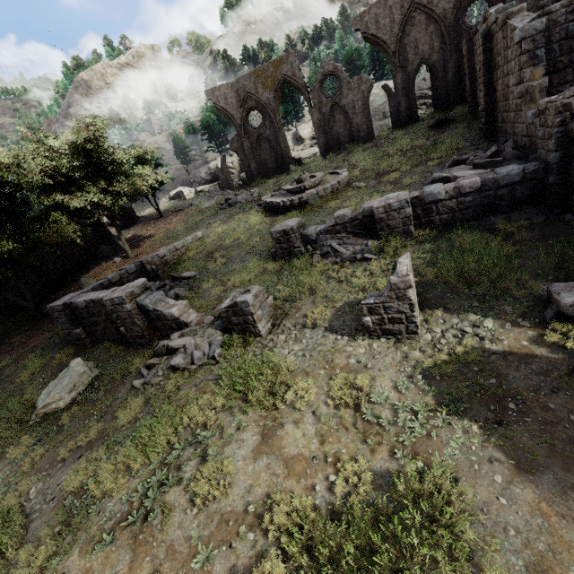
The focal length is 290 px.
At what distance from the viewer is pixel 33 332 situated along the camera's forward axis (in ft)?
58.9

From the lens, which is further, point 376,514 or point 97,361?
point 97,361

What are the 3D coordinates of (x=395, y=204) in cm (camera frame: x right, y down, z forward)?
(402, -308, 1066)

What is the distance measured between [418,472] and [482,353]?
3.07 m

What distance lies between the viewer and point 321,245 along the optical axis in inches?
492

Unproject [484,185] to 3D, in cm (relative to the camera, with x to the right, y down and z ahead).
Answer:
(670, -345, 973)

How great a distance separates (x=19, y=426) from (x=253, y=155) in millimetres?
29290

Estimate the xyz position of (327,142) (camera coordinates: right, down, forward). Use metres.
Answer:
(4.15, -14.72, 29.17)

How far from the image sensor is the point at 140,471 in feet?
19.3

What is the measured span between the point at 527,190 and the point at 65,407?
17.9 meters

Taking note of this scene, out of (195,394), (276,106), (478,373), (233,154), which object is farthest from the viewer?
(233,154)

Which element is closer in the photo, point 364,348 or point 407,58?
point 364,348

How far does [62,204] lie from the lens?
62.8 feet

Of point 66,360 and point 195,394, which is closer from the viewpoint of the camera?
point 195,394

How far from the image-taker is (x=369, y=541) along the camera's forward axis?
4375mm

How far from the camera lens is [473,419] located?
5.55m

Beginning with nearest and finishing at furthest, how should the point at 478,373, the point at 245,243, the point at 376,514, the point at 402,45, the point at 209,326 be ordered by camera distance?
the point at 376,514 → the point at 478,373 → the point at 209,326 → the point at 245,243 → the point at 402,45

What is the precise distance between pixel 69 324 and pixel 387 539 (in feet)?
49.7

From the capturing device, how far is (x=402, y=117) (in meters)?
26.7

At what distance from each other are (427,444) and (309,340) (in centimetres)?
392

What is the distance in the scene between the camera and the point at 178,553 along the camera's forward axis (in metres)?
4.80

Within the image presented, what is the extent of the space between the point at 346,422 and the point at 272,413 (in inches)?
65.0

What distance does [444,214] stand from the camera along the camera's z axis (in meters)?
10.6
